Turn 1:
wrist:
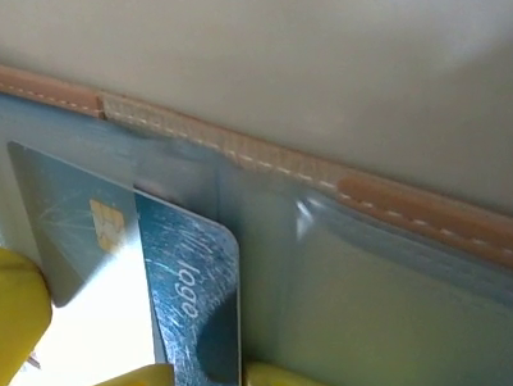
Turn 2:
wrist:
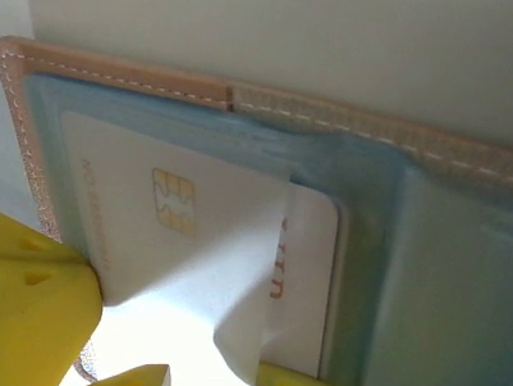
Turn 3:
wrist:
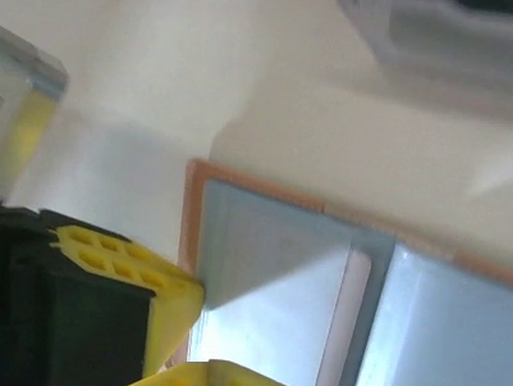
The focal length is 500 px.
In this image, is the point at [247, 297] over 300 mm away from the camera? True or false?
false

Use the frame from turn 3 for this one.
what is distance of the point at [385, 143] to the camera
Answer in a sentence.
I'd estimate 156 mm.

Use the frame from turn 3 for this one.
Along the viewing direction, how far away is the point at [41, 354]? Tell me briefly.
Depth: 157 mm.

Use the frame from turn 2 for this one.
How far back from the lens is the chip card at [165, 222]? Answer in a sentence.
It's roughly 88 mm from the lens.

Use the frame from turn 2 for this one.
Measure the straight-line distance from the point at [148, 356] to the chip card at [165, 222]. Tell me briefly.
42 mm

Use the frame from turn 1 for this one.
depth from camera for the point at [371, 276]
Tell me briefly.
Around 66 mm.

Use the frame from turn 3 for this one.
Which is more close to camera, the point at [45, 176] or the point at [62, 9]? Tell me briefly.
Should be the point at [62, 9].

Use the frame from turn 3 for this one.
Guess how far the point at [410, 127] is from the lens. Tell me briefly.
151 mm.

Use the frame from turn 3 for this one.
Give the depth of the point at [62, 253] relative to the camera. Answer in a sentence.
I'd estimate 161 mm.

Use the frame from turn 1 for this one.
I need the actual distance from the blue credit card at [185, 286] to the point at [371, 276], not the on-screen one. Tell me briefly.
About 32 mm, straight-line.

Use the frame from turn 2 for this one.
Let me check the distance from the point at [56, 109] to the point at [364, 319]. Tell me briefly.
About 67 mm apart.

